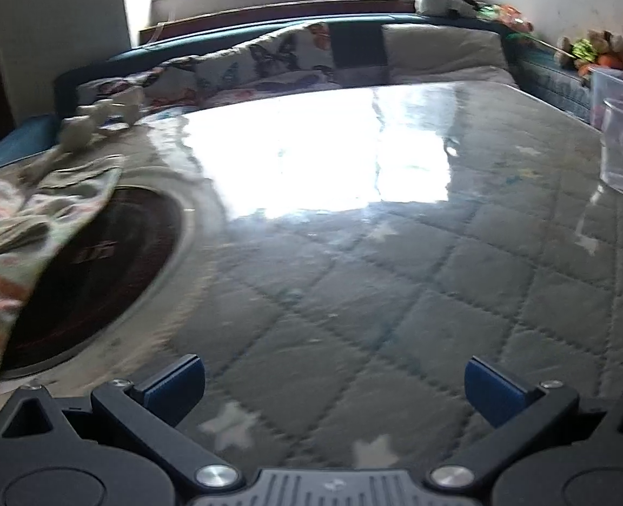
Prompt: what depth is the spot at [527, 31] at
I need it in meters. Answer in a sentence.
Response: The z-distance from the camera to the spot at [527, 31] is 1.675 m.

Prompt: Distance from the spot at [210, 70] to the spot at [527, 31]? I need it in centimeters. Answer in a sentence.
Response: The spot at [527, 31] and the spot at [210, 70] are 163.2 cm apart.

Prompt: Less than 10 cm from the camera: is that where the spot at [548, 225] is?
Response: No.

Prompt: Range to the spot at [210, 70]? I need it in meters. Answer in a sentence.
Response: The distance from the camera to the spot at [210, 70] is 1.530 m.

